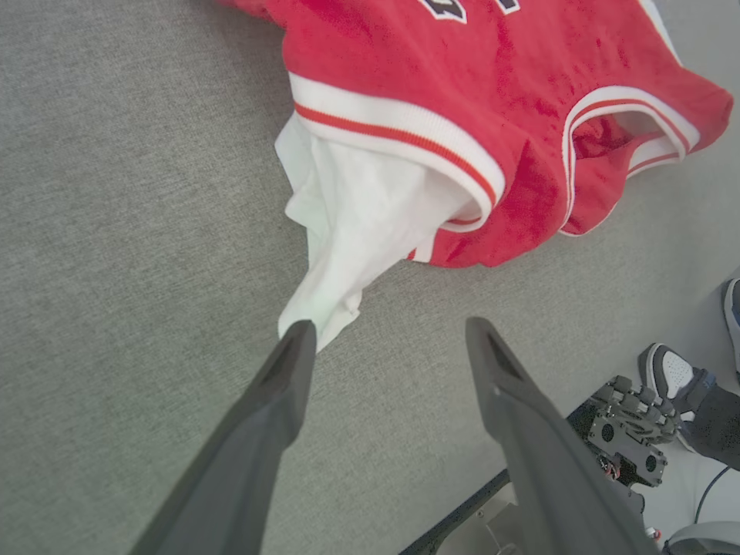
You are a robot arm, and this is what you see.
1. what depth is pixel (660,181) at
approx. 29.9 centimeters
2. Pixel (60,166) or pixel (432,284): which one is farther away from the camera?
pixel (432,284)
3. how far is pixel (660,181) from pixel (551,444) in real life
approx. 33.5 centimeters
